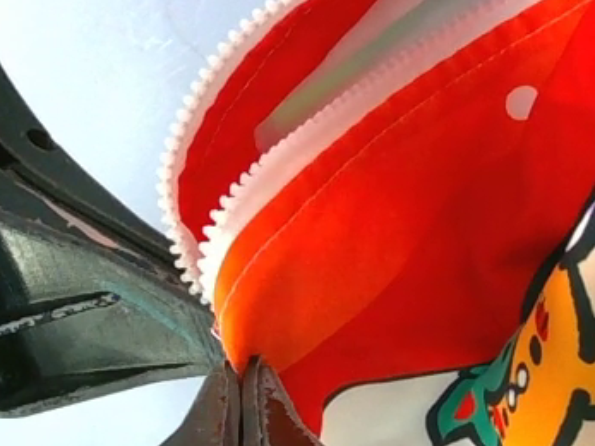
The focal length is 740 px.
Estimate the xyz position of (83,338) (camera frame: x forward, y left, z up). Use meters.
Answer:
(0.184, 0.055, -0.030)

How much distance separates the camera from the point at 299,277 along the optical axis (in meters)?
0.155

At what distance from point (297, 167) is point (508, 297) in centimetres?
6.6

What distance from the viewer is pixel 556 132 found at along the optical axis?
170 millimetres

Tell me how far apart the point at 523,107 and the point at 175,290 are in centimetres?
8.8

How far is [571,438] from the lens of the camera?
13.3 centimetres

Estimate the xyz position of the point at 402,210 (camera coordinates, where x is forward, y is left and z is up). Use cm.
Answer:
(16.8, -2.3, 0.2)

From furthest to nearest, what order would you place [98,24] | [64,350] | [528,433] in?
[98,24] > [64,350] > [528,433]

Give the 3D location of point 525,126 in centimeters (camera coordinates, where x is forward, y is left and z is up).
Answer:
(17.2, -5.1, 2.1)

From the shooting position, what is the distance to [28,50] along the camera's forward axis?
57.2 centimetres

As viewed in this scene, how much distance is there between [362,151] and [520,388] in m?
0.057

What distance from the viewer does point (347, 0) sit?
0.158 metres

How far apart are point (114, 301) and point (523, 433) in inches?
3.79

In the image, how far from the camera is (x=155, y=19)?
1.873ft

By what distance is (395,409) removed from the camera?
181mm

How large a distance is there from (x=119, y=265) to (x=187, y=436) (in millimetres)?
76

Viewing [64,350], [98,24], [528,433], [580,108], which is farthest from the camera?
[98,24]

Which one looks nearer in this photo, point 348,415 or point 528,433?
point 528,433

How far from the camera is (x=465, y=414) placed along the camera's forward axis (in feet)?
0.593

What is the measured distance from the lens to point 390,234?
168 millimetres

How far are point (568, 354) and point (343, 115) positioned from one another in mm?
64

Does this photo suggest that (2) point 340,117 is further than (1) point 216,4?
No
